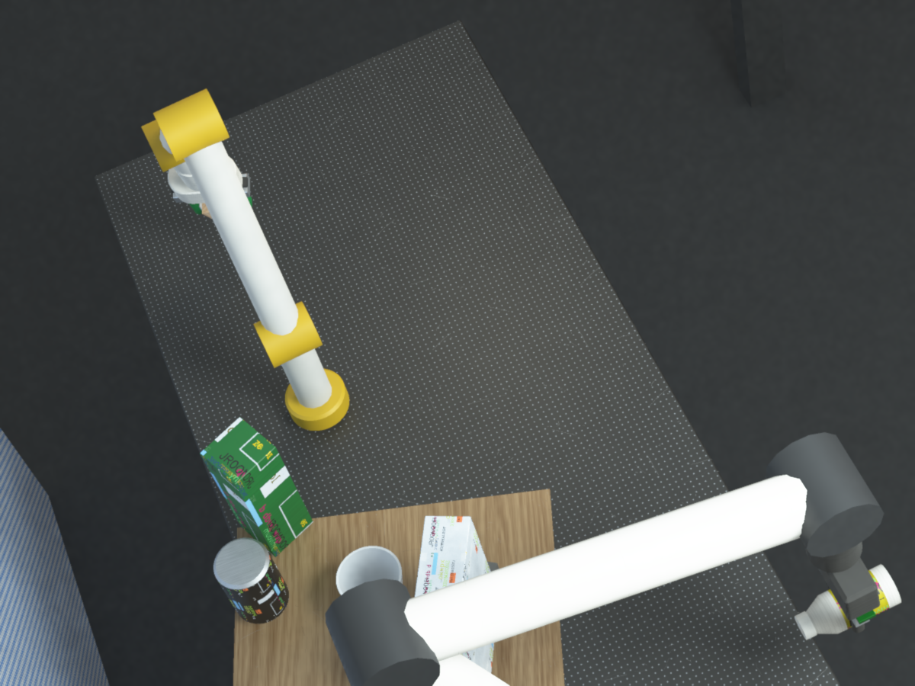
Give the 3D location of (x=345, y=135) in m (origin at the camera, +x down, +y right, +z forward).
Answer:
(-0.319, -0.173, 3.086)

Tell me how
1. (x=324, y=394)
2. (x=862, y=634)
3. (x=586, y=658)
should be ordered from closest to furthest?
(x=586, y=658) → (x=324, y=394) → (x=862, y=634)

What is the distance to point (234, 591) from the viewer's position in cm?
256.2

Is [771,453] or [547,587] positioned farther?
[771,453]

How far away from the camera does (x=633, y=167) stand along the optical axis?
3.902m

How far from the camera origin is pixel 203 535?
3616 mm

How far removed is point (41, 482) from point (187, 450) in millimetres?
281

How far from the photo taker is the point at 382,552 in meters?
2.589

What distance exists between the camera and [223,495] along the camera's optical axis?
265.7cm

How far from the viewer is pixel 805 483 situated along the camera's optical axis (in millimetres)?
2028

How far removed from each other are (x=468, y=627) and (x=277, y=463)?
68.1cm

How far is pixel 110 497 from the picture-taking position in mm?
3698

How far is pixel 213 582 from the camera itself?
11.676 ft

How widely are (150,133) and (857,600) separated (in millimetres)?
1075

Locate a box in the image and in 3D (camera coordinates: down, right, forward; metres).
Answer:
[257, 486], at (0.184, -0.256, 2.570)

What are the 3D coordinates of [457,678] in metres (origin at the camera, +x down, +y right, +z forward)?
(0.339, 0.000, 2.030)

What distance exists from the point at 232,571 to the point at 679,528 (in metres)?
0.768

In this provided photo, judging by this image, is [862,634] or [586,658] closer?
[586,658]
